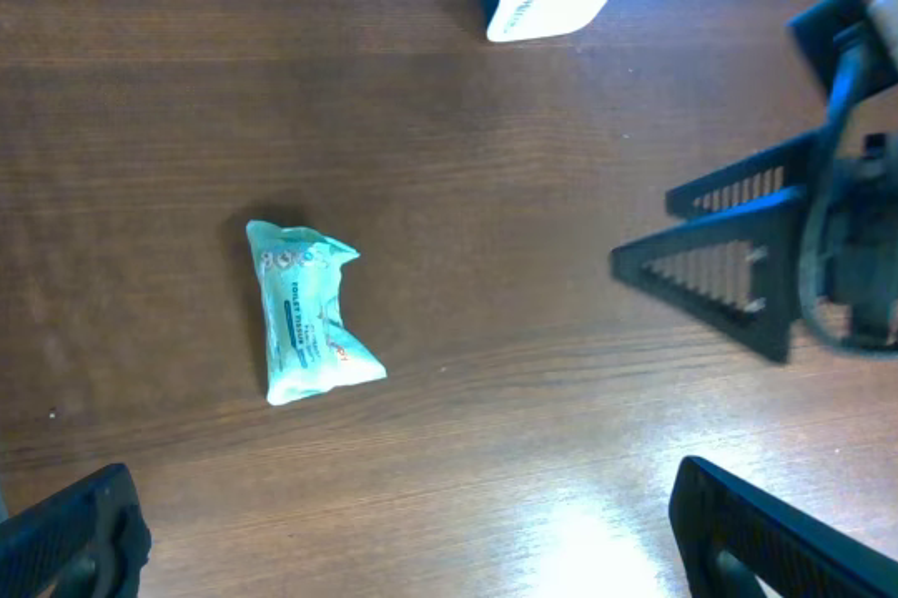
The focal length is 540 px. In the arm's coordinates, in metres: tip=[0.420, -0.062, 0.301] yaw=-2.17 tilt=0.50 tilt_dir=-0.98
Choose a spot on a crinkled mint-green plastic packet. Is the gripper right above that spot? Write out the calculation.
Crinkled mint-green plastic packet: pixel (320, 359)
Spot straight below the gripper: (326, 352)
Gap right in the picture ≈ -0.004 m
Gap up in the picture ≈ -0.005 m
Picture right, in the arm's axes = (cos(yaw), sin(yaw)) = (cos(-2.17), sin(-2.17)) = (-0.564, -0.826)
Picture up, in the arm's axes = (-sin(yaw), cos(yaw)) = (0.826, -0.564)
Move = gap right × picture right + gap up × picture up = -0.004 × (-0.564, -0.826) + (-0.005) × (0.826, -0.564) = (-0.002, 0.006) m
New position = tip + move = (0.420, -0.062) + (-0.002, 0.006) = (0.418, -0.056) m
Length of the move = √((-0.002)² + 0.006²) = 0.006 m
Lined up (within 0.02 m)? 0.006 < 0.02, so yes
